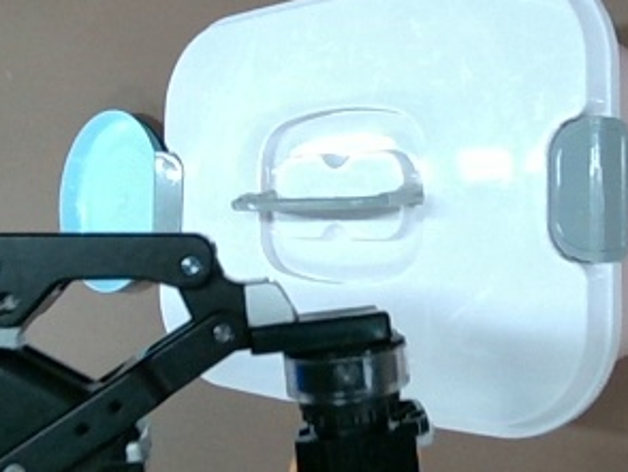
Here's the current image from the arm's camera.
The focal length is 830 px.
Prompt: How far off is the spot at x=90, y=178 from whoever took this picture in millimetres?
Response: Around 896 mm.

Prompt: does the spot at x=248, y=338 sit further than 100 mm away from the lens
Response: Yes.

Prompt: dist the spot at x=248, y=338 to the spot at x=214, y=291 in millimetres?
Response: Around 15 mm.

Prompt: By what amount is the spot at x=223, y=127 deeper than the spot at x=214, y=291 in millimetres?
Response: Around 309 mm.

